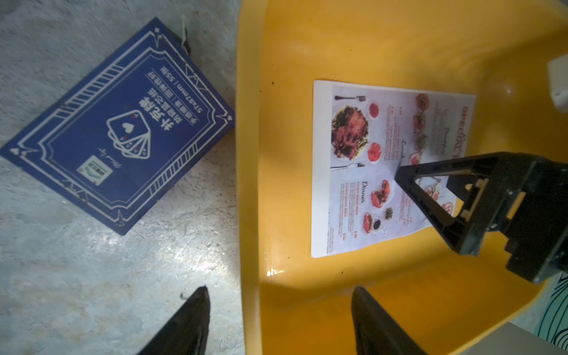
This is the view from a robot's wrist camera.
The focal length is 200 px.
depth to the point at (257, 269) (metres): 0.09
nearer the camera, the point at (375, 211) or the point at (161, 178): point at (161, 178)
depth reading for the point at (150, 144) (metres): 0.11
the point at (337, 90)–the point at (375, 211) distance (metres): 0.11
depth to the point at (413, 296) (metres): 0.19
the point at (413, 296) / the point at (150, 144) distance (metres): 0.25
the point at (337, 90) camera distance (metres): 0.15
